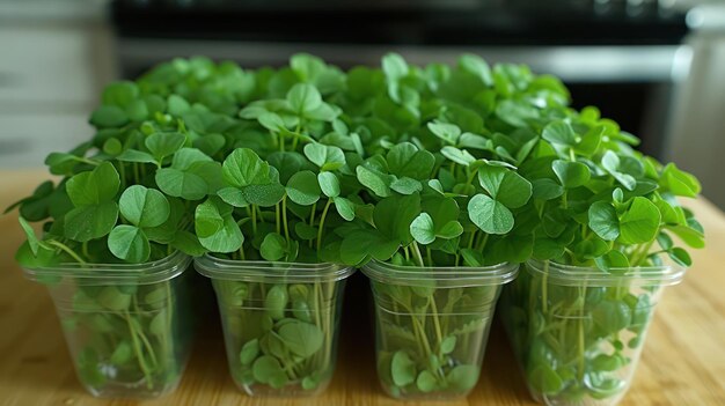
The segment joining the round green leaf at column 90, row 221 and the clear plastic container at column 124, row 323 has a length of 7.2 centimetres.
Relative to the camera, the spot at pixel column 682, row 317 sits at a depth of 67.2 centimetres.
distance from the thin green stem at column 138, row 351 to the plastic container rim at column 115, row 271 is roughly 5.6 centimetres
